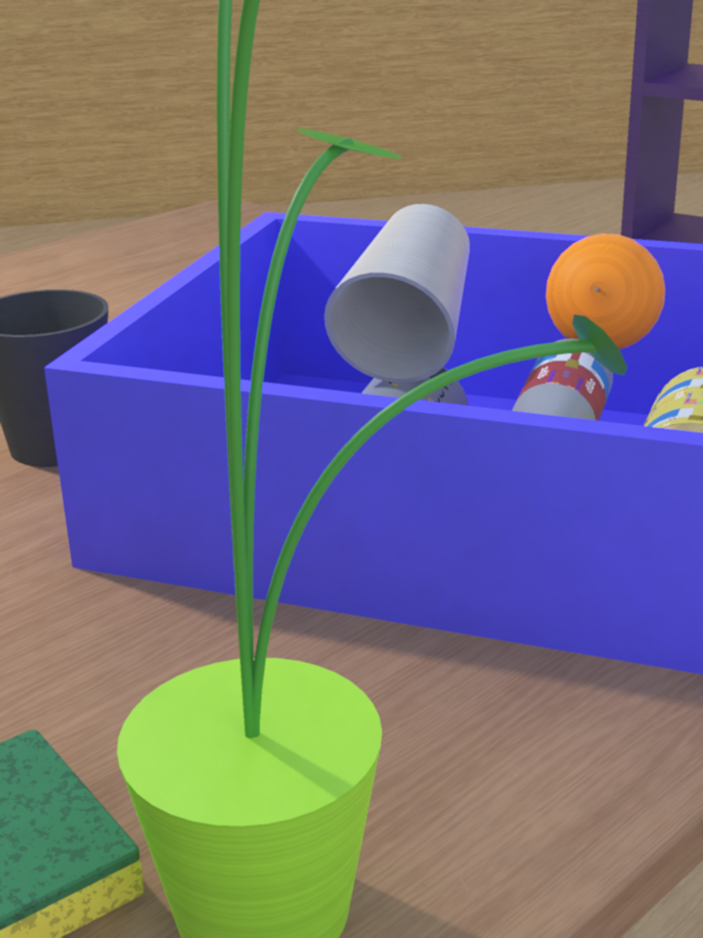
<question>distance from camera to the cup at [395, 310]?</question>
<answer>80.5 cm</answer>
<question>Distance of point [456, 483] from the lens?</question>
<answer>62.0 cm</answer>
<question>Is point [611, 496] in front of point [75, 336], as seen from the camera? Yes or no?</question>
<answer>yes</answer>
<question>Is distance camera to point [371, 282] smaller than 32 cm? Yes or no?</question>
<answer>no</answer>
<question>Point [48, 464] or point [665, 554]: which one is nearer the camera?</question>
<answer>point [665, 554]</answer>
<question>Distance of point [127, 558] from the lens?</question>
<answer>70.8 cm</answer>
